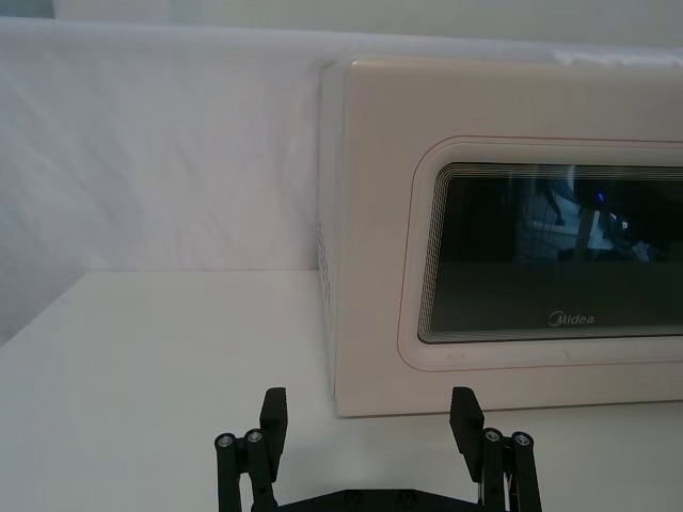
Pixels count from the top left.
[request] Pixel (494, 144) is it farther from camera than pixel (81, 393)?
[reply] No.
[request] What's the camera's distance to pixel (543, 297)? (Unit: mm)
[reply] 281
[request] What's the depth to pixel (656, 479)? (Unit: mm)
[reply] 261
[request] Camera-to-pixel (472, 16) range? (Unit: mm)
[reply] 553
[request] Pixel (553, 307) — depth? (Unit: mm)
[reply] 284
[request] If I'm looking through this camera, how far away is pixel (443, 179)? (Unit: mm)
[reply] 238
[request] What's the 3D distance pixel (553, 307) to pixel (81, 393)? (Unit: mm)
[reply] 353
